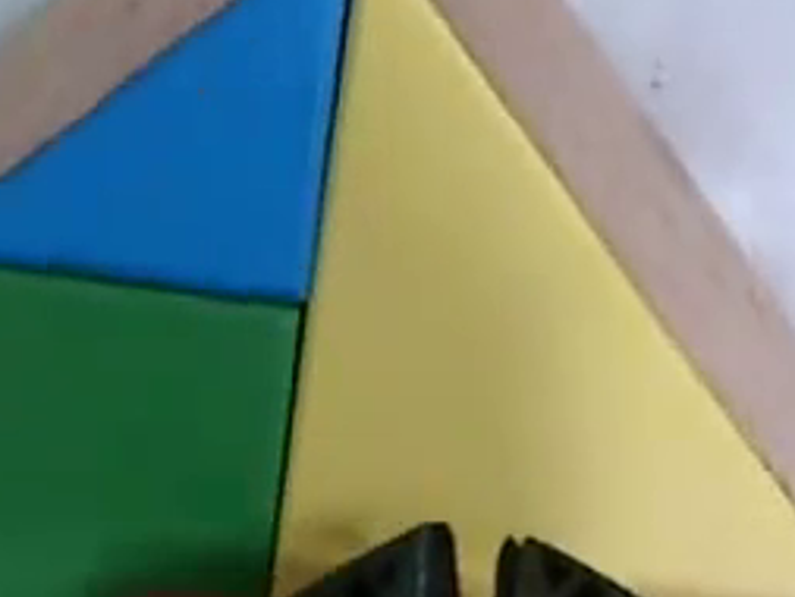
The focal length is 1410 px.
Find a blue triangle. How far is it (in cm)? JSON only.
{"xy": [190, 183], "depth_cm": 12.6}
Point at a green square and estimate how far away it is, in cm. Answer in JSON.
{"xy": [92, 432], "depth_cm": 12.9}
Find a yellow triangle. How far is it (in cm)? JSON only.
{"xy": [494, 388], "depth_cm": 13.0}
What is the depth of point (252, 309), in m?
0.127
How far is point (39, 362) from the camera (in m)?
0.127
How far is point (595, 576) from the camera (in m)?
0.117
